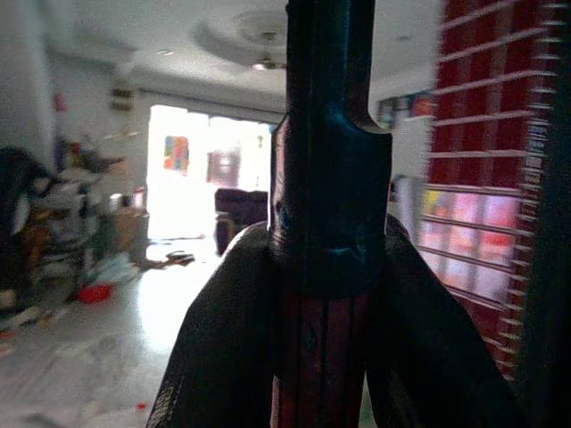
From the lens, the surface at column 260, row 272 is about 66 mm away.
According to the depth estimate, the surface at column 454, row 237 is 548 mm from the camera.
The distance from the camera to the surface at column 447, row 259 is 547 mm.
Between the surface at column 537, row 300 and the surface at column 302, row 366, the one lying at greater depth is the surface at column 537, row 300.
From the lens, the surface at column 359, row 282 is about 65 mm away.
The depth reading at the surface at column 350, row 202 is 60 mm.
